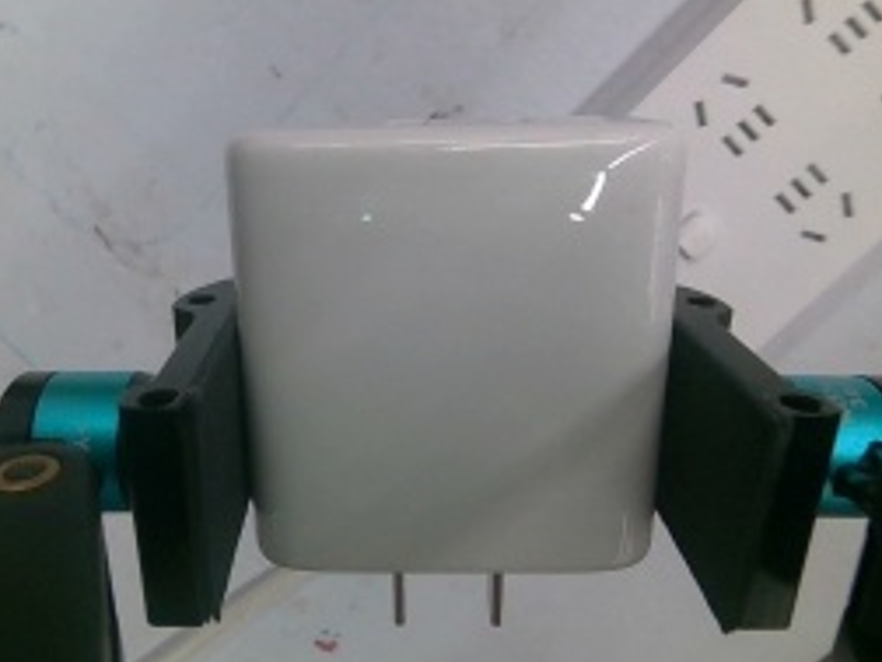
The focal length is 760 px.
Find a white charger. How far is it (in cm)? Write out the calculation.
Location: (453, 250)
Edges: (454, 127), (466, 568)
Span in pixels = sqrt((466 - 454)^2 + (568 - 127)^2) = 441 px
Physical span: about 5.4 cm
Depth = focal length * physical span / span in pixels = 760 * 5.4 / 441 = 9.3 cm
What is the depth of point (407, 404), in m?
0.090
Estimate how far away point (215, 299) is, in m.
0.106
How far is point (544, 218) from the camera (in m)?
0.083
